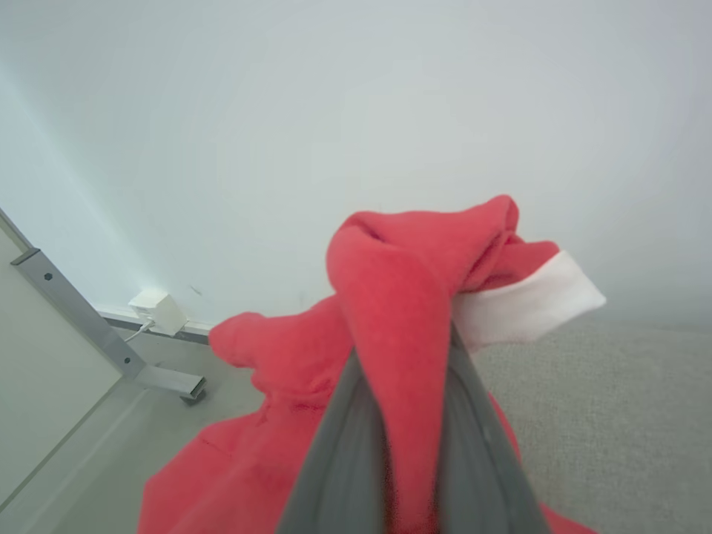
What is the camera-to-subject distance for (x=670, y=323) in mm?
381

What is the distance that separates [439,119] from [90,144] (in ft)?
1.77

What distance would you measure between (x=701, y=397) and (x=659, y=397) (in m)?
0.02

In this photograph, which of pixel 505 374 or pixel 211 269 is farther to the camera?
pixel 211 269

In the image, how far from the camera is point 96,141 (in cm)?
57.5

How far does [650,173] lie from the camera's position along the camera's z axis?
311mm

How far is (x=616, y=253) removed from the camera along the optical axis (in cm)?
36.3

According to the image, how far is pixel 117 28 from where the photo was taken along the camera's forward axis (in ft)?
1.47

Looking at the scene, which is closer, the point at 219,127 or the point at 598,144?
the point at 598,144

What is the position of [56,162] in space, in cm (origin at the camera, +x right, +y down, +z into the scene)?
(-49.9, -17.4, 63.8)

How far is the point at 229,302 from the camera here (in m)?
0.69

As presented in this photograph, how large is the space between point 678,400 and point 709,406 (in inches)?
0.62

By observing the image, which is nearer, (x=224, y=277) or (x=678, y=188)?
(x=678, y=188)

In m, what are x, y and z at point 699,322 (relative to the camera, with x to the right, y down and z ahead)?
(0.401, 0.064, 0.367)

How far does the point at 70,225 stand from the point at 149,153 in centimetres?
31.0

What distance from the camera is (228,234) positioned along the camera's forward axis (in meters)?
0.58

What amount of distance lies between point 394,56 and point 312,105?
107 mm

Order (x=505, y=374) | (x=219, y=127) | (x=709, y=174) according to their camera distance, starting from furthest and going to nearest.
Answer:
(x=219, y=127)
(x=709, y=174)
(x=505, y=374)

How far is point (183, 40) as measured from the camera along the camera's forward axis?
0.42 m

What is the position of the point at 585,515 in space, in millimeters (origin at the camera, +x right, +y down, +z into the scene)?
(115, 125, 159)

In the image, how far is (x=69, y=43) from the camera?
48.7 cm

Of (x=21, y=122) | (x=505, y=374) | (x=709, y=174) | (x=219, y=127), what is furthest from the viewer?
(x=21, y=122)

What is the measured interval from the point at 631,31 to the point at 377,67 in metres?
0.22
